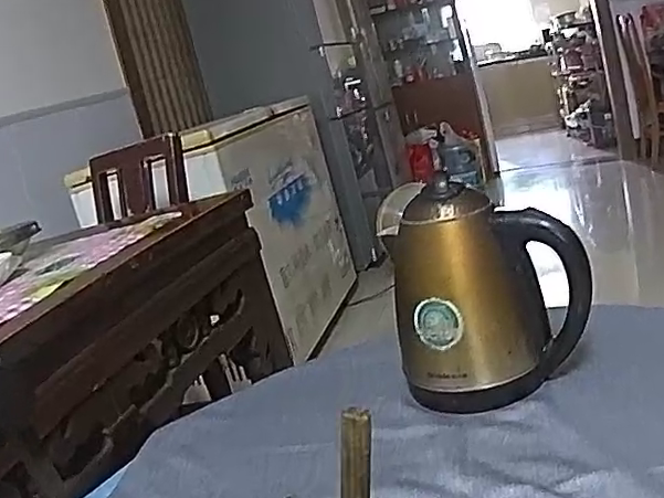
Swinging the camera right or left: which one points it more away from the bronze kettle? Format: JSON
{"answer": "left"}
To drag the bronze kettle toward the centre of the photo, which way should it be pulled, right or left? Format: JSON
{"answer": "left"}
